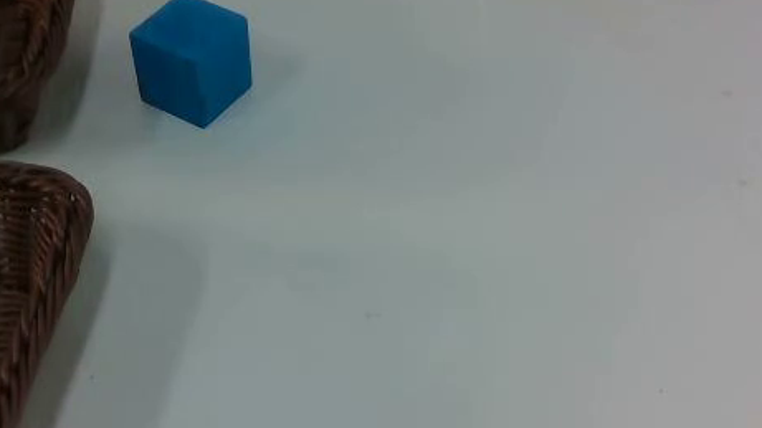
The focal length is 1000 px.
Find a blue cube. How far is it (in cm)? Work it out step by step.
Location: (189, 58)
Endpoints: (131, 33), (250, 83)
Size in the image = √((250 − 131)² + (83 − 33)²) = 129 px
Physical size ≈ 7.6 cm
Depth = focal length × physical size / size in the image = 1000 × 7.6 / 129 = 58.9 cm
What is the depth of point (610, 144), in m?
0.560
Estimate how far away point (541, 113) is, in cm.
58.0
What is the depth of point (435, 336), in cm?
48.0
